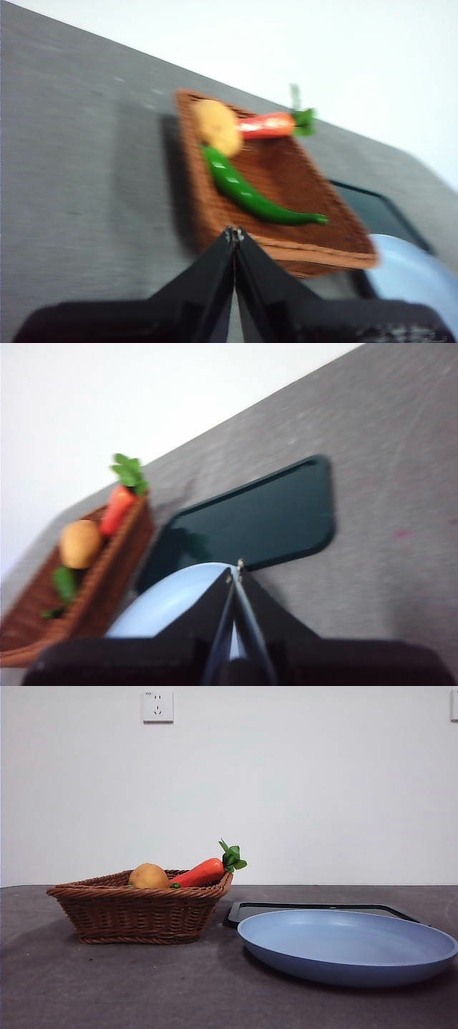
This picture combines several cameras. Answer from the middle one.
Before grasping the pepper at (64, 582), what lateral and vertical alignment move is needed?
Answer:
Left 0.24 m; down 0.19 m.
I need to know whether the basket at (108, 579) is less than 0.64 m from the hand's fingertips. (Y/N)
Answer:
Y.
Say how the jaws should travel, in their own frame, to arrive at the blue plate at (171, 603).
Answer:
Left 0.07 m; down 0.14 m; forward 0.17 m.
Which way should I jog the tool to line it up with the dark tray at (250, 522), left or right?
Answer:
Right.
